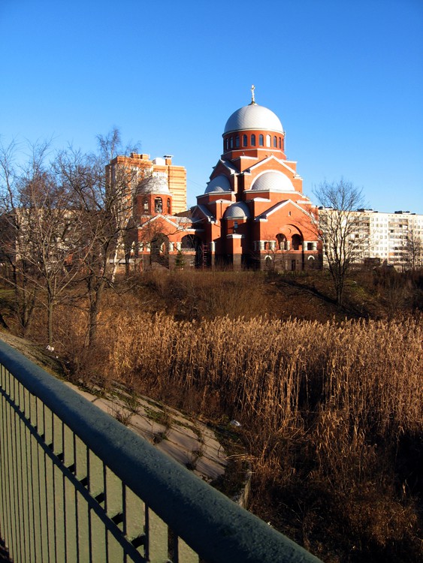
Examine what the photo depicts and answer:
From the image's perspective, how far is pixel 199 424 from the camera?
7863 millimetres

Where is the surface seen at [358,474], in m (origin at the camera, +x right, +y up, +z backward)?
(1.78, -2.34, -6.33)

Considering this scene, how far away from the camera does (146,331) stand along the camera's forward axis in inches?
464

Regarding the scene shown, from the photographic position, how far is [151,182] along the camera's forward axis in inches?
767

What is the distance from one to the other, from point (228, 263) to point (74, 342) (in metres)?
28.2

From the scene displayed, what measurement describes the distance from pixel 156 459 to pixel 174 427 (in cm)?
615

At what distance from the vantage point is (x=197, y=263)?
37375 mm

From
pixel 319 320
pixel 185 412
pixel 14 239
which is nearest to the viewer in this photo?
pixel 185 412

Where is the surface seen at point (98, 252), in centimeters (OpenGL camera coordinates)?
(-329, 84, -1514)

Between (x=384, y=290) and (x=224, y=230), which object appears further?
(x=224, y=230)

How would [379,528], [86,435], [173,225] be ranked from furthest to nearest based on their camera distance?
[173,225] → [379,528] → [86,435]

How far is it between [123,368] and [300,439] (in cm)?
419

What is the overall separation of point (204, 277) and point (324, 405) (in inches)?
696

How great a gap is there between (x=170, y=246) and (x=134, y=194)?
18352 mm

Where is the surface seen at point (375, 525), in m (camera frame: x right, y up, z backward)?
(1.68, -2.50, -5.35)

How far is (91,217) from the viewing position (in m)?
14.2

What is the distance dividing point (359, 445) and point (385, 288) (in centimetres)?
2103

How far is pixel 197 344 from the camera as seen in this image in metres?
10.6

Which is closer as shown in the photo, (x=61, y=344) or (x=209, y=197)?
(x=61, y=344)

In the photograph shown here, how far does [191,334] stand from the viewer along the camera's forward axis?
443 inches

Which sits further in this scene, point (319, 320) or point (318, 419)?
point (319, 320)

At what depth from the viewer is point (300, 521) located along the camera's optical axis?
5633 mm

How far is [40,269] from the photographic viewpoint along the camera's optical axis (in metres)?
12.2
